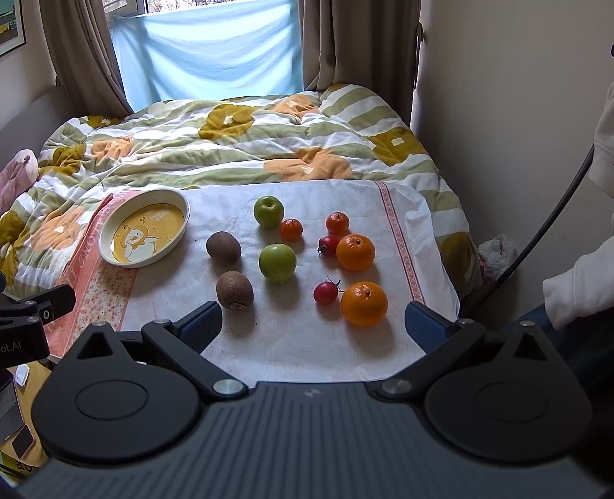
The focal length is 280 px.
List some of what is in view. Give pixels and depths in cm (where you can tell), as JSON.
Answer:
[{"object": "white cloth", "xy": [299, 338], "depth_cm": 36.5}, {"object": "black cable", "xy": [553, 214]}]

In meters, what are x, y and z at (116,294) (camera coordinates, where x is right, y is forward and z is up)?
(-0.333, 0.401, -0.101)

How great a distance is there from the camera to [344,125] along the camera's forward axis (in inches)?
42.50

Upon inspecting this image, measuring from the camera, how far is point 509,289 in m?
0.782

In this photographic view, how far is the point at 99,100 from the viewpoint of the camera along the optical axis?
1.267 meters

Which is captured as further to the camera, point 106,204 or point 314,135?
point 314,135

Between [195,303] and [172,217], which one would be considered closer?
[195,303]

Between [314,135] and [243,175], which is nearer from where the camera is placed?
[243,175]

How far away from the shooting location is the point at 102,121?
1.271 meters

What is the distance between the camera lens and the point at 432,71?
115.8 cm

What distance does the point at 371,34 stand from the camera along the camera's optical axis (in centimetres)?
113.4

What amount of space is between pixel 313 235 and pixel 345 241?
8.0 cm

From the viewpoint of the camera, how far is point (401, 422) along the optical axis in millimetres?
45

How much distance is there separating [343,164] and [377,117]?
0.388 metres

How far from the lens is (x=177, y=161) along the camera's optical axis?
3.204 feet

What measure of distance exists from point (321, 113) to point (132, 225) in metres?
0.996

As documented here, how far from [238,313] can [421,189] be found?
641mm

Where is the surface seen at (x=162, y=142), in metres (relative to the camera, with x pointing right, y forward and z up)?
(-0.636, 1.067, 0.399)
